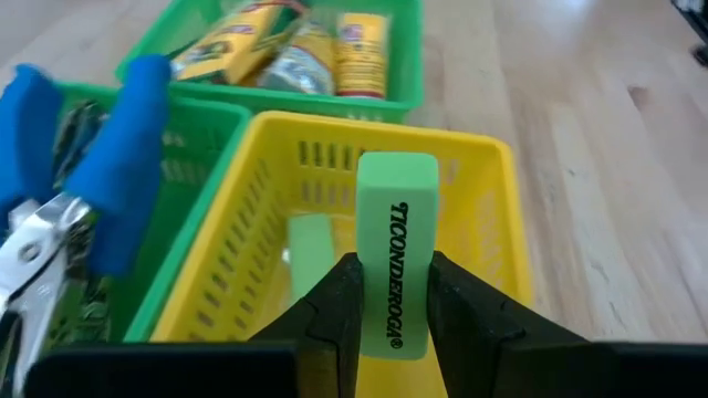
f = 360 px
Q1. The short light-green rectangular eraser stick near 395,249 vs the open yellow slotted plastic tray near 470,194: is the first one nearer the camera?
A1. Yes.

